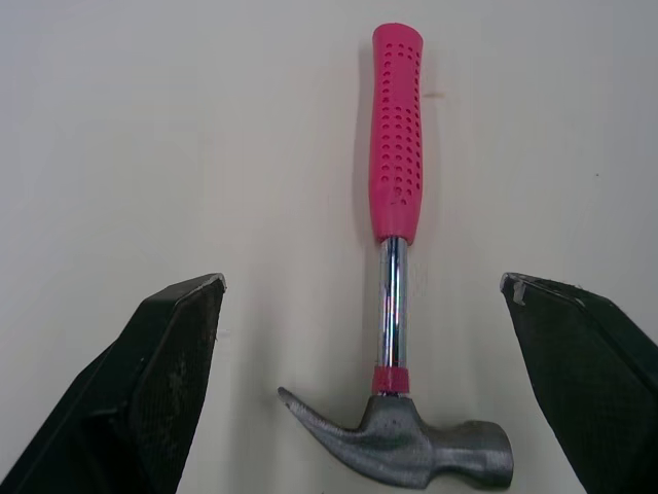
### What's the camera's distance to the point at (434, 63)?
7.5 inches

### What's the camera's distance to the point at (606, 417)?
2.6 inches

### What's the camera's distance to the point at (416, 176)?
6.2 inches

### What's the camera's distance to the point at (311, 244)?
6.1 inches

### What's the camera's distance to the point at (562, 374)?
3.0 inches

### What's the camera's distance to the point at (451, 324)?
5.8 inches

